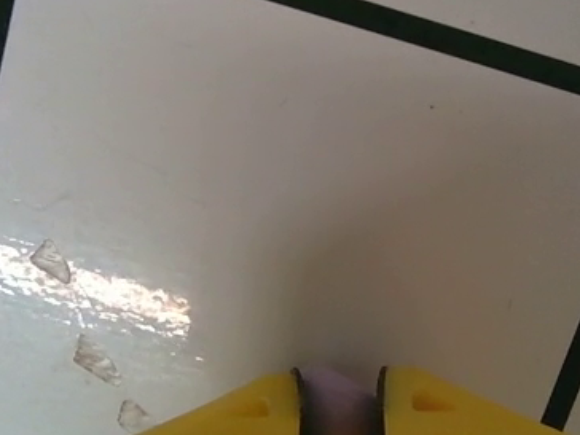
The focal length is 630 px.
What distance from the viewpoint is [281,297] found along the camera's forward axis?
100 mm

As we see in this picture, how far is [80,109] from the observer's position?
3.77 inches

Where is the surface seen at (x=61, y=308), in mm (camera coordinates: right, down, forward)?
(-36, 14, 104)

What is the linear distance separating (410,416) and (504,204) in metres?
0.036

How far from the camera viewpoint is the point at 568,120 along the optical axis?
3.51 inches

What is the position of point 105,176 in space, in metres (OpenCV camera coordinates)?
(-0.028, -0.006, 0.098)

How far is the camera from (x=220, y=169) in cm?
9.6

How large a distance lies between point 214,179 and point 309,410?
1.51 inches

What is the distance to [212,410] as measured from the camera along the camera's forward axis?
0.263ft

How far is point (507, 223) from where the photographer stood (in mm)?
93

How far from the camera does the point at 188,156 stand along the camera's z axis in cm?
9.6

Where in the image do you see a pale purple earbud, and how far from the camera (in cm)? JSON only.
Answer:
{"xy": [338, 402], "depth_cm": 9.8}

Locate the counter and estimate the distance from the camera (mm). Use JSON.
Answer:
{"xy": [297, 107], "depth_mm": 93}

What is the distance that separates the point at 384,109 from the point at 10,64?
0.186 ft

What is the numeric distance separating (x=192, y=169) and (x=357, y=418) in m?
0.046

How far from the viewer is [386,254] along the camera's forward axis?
0.096 meters
